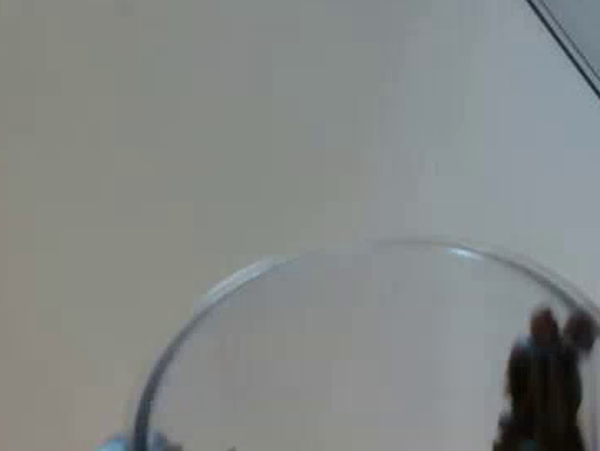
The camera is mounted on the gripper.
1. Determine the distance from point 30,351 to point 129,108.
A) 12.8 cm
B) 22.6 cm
B
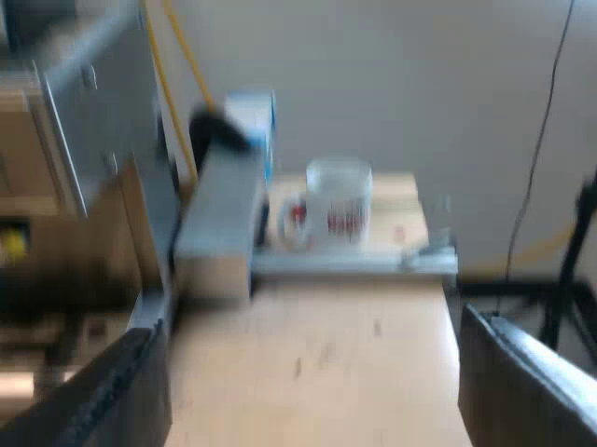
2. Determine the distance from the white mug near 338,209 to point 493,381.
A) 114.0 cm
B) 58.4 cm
B
